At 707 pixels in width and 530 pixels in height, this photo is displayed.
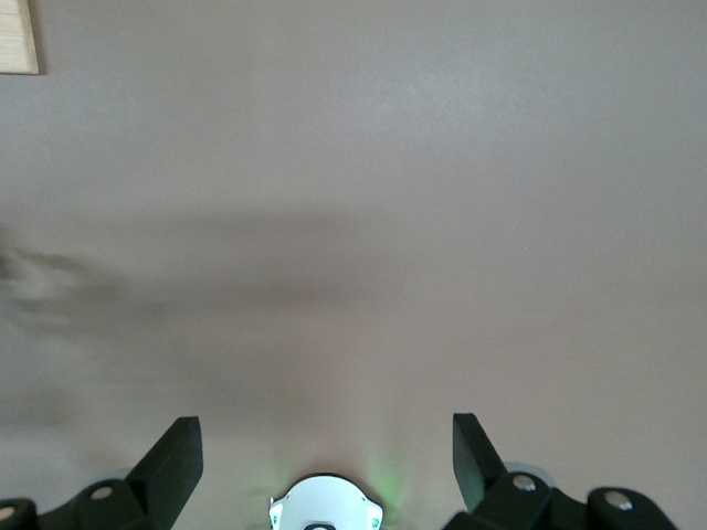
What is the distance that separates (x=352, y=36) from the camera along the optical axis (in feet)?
1.718

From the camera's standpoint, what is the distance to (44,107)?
557 mm

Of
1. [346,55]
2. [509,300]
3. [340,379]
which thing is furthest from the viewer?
[340,379]

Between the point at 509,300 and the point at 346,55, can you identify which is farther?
the point at 509,300

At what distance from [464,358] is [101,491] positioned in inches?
23.14

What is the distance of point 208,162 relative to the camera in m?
0.571

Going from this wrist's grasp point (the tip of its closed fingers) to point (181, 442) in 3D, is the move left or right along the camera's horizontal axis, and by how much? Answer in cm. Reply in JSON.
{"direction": "left", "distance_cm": 4.4}

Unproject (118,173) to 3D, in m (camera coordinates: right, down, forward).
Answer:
(-0.324, -0.127, 0.579)

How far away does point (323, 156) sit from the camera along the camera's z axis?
56.4 centimetres

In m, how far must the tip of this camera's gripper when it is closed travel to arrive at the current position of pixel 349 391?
0.515

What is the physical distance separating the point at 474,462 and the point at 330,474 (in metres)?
0.658

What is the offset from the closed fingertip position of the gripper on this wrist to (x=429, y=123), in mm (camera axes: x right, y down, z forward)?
(105, -245, 385)

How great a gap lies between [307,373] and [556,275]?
39.1 cm

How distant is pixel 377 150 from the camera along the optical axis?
0.561 meters

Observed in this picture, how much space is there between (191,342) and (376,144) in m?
0.400

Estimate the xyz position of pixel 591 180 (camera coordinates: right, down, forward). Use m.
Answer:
(0.312, -0.114, 0.563)

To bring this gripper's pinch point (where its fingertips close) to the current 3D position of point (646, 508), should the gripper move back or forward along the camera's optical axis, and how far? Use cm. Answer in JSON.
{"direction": "back", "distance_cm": 7.2}

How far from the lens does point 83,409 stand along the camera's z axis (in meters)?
0.685

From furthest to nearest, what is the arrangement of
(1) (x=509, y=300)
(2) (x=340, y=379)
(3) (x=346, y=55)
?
1. (2) (x=340, y=379)
2. (1) (x=509, y=300)
3. (3) (x=346, y=55)

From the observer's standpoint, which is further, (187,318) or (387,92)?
(187,318)

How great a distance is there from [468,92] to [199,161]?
0.363 m

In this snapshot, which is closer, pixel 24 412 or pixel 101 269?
pixel 101 269

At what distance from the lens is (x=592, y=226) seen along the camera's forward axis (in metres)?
0.579

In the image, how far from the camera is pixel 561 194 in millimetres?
569

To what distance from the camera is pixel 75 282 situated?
2.046 ft

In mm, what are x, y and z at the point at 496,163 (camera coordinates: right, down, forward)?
(184, -135, 561)

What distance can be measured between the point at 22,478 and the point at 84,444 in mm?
138
